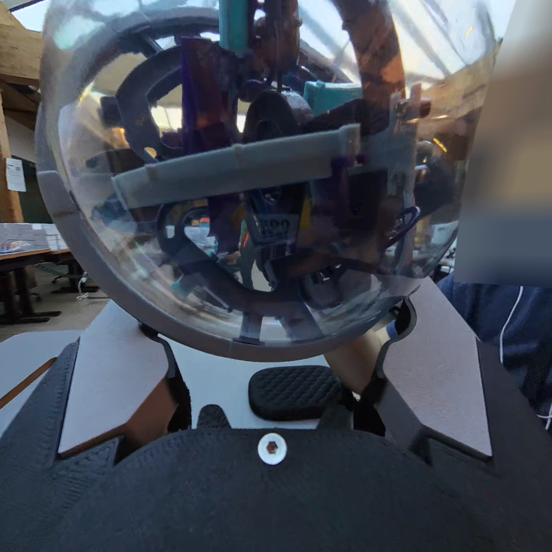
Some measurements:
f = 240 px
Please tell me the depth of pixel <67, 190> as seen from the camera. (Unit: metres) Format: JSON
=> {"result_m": 0.067}
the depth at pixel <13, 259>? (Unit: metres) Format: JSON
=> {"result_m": 2.217}
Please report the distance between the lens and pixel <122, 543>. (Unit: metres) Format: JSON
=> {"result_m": 0.039}
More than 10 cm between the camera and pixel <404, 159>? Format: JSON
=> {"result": false}
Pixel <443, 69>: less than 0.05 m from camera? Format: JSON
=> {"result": false}
